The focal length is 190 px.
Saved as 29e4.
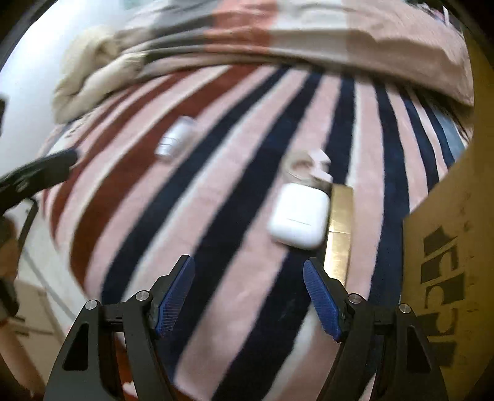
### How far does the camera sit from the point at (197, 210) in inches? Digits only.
6.6

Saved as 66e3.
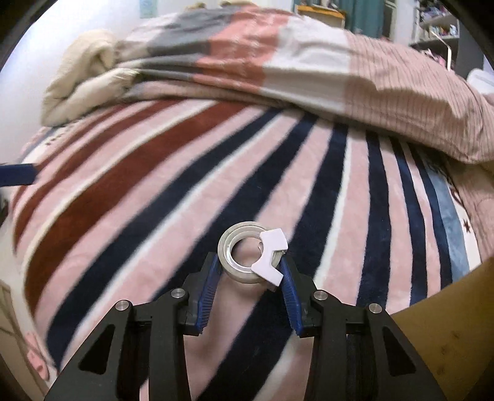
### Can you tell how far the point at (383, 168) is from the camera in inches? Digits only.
9.5

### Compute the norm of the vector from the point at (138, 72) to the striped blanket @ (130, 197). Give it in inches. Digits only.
17.4

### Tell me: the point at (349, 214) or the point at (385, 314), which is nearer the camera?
point at (385, 314)

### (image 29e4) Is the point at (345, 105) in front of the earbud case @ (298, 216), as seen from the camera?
no

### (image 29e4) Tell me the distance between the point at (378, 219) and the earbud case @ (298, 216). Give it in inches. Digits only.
3.1

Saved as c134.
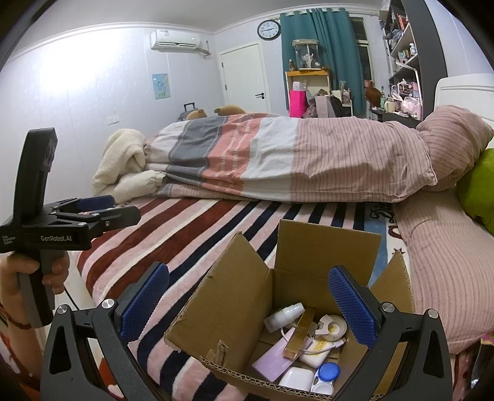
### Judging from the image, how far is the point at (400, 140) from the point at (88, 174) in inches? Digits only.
102.6

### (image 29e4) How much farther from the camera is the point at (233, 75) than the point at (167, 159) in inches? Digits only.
4.4

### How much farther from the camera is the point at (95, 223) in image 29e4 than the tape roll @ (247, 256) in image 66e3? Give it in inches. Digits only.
1.1

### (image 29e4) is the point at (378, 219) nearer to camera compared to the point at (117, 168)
yes

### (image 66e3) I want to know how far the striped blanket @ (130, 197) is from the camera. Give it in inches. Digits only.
7.0

